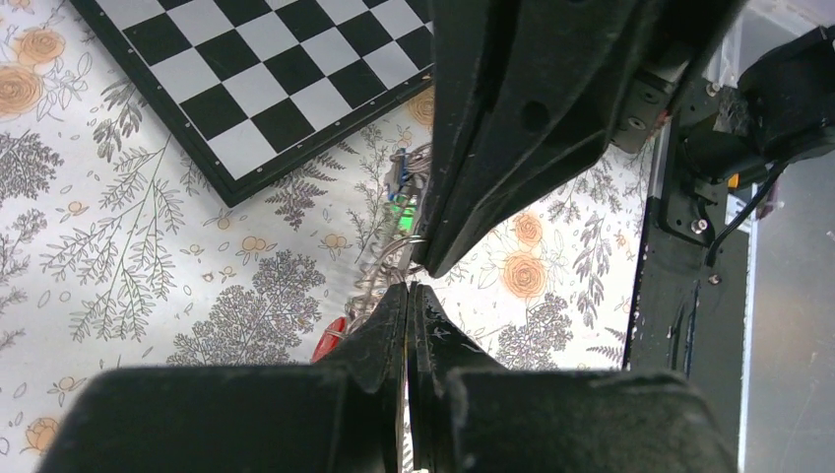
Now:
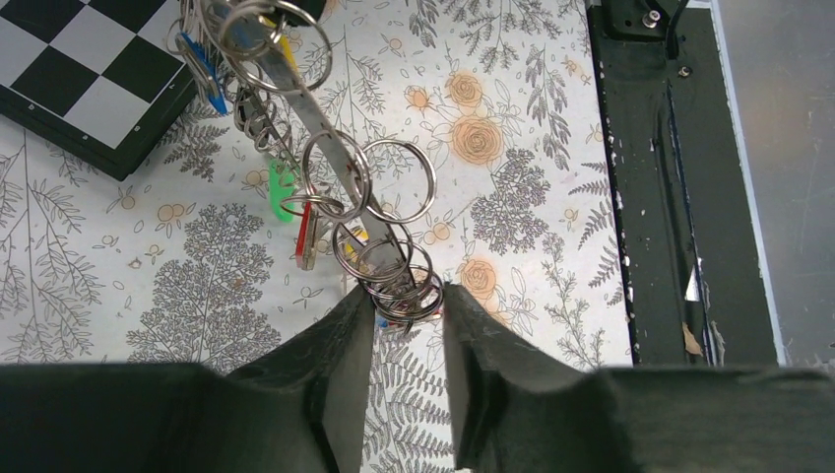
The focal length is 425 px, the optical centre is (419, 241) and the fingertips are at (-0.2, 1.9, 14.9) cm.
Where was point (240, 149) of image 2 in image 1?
[330, 212]
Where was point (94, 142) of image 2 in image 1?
[222, 169]
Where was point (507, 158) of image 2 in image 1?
[544, 300]
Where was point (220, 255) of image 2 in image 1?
[279, 296]
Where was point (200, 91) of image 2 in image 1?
[319, 155]
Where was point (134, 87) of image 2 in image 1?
[270, 136]
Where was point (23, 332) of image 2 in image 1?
[95, 301]
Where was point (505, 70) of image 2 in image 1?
[566, 225]
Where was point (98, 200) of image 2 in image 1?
[201, 213]
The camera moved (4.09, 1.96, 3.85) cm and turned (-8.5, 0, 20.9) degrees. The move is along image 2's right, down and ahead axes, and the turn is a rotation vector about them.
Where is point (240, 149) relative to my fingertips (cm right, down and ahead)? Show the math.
In image 1: (330, 212)
Lens distortion: small
Corrected for the turn = (330, 212) rotated by (8.5, 0, -20.9) degrees = (313, 184)
Disparity in x = 313 − 240 = 73 px
Pixels from centre = 313 − 419 = -106 px
Depth = (focal length × move right − pixels from centre × move ahead) ÷ disparity = (425 × 4.09 − (-106) × 3.85) ÷ 73 = (1738.25 − (-408.1)) ÷ 73 = 2146.35 ÷ 73 = 29.4 cm
Right of the camera = (x − centre x) × depth ÷ focal length = (240 − 419) × 29.4 ÷ 425 = -12.4 cm
Down from the camera = (y − centre y) × depth ÷ focal length = (149 − 241) × 29.4 ÷ 425 = -6.4 cm
From the fingertips = (right, down, depth) − fingertips = (-12.4, -6.4, 29.4) − (-0.2, 1.9, 14.9) = (-12.2, -8.3, 14.5) cm
Is that point where the fingertips would close? no
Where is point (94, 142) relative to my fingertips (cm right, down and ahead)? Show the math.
In image 1: (222, 169)
Lens distortion: small
Corrected for the turn = (222, 169) rotated by (8.5, 0, -20.9) degrees = (193, 182)
Disparity in x = 193 − 94 = 99 px
Pixels from centre = 193 − 419 = -226 px
Depth = (focal length × move right − pixels from centre × move ahead) ÷ disparity = (425 × 4.09 − (-226) × 3.85) ÷ 99 = (1738.25 − (-870.1)) ÷ 99 = 2608.35 ÷ 99 = 26.3 cm
Right of the camera ≈ -20.4 cm
Down from the camera ≈ -6.2 cm
From the fingertips = (right, down, depth) − fingertips = (-20.4, -6.2, 26.3) − (-0.2, 1.9, 14.9) = (-20.2, -8.1, 11.4) cm
Is that point where the fingertips would close? no
